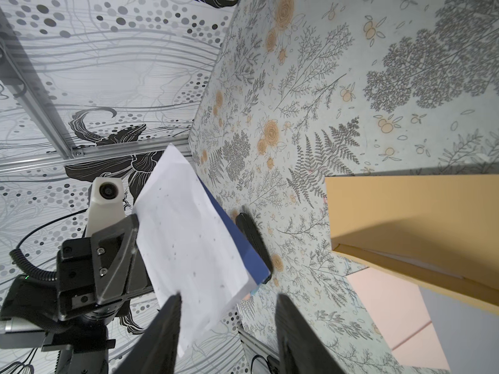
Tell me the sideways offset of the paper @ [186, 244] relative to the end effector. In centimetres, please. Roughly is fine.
left: 3
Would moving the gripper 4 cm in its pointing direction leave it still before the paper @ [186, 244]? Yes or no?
yes
